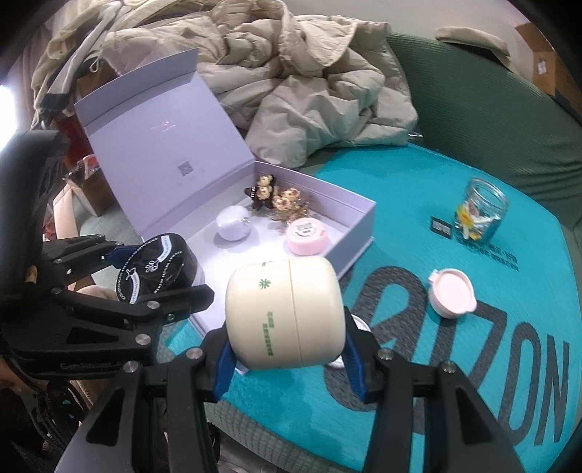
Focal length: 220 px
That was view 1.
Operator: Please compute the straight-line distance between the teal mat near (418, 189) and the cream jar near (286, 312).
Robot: 37.8 centimetres
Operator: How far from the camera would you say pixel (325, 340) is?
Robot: 7.9 centimetres
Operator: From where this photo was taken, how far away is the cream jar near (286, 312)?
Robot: 8.0 centimetres
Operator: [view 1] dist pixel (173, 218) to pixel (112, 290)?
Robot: 16.6 centimetres
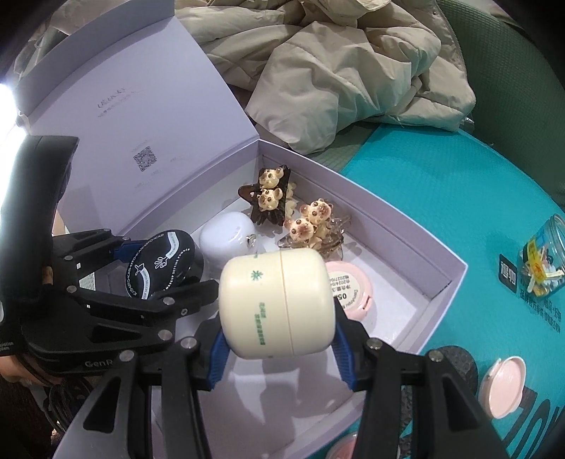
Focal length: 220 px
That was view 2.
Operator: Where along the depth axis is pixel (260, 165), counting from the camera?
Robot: 22.6 centimetres
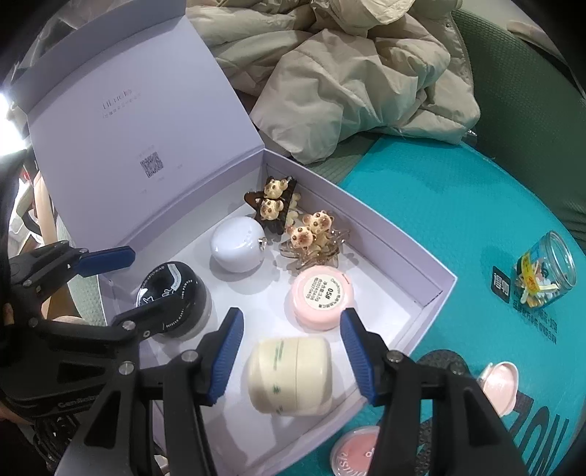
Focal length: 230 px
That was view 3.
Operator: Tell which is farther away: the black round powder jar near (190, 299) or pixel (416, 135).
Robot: pixel (416, 135)
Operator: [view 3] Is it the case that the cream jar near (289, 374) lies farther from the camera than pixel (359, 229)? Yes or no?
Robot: no
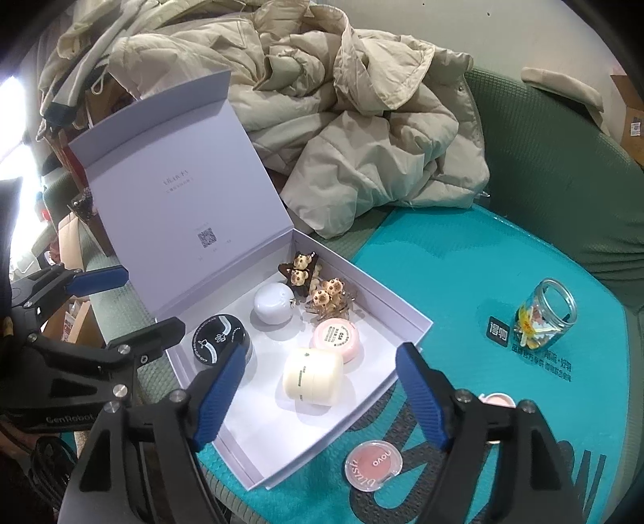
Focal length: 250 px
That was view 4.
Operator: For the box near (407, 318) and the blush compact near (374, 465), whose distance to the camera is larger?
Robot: the box
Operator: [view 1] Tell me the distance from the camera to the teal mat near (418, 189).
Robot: 34.6 centimetres
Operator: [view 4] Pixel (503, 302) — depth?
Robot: 29.4 centimetres
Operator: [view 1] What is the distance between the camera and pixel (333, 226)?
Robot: 29.2 centimetres
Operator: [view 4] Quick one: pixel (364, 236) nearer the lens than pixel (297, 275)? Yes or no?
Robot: no
